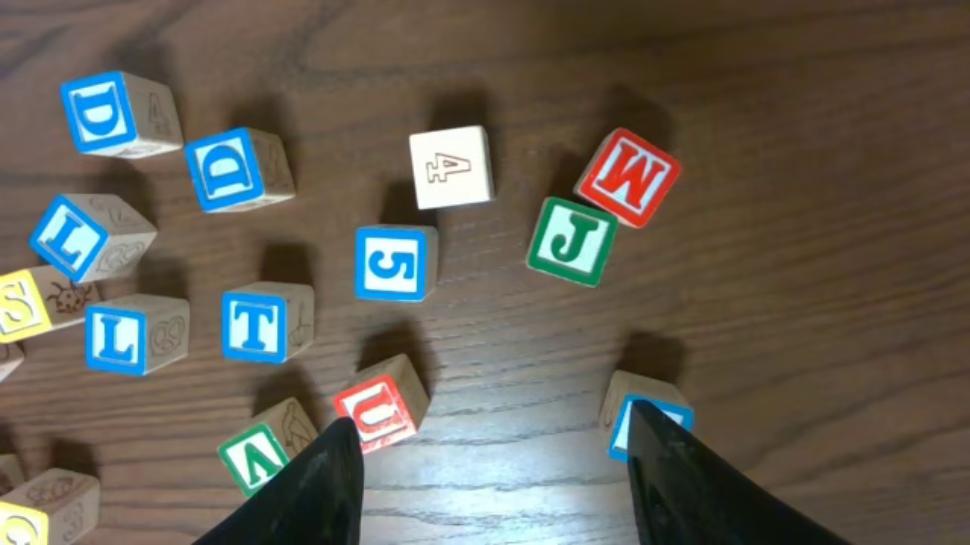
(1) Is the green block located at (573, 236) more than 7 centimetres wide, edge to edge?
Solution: No
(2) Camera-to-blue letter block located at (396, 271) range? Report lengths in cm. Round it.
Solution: About 21 centimetres
